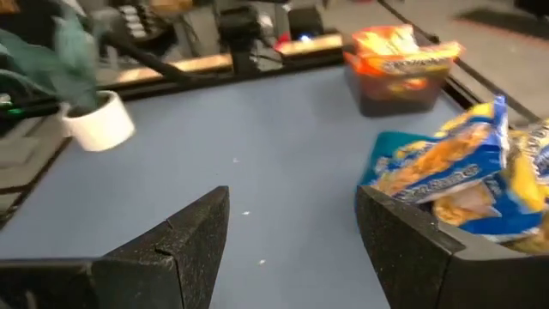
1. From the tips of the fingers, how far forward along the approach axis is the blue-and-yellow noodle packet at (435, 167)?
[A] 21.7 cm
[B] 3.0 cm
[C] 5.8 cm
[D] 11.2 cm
D
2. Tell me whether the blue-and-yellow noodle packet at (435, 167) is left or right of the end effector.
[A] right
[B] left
A
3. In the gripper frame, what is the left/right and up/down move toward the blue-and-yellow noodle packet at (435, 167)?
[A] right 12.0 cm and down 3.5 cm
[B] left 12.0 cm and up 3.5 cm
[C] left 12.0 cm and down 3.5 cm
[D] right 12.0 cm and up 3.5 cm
A
